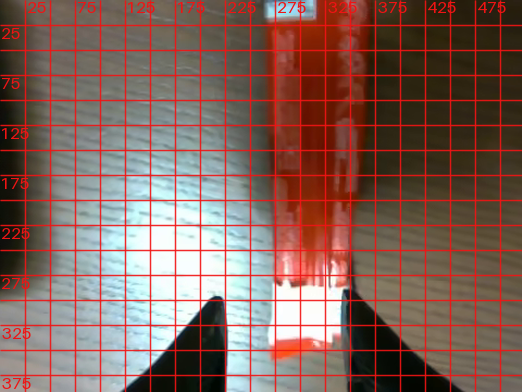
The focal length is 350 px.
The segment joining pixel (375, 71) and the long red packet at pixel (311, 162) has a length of 0.035m.
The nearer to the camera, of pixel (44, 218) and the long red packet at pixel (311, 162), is the long red packet at pixel (311, 162).
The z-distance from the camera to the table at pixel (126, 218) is 0.127m.
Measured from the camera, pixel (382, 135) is 0.115m away.
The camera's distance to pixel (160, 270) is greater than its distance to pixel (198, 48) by 0.024m.
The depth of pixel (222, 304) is 0.091m.
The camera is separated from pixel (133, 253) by 0.131m.
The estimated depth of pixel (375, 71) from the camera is 0.109m.
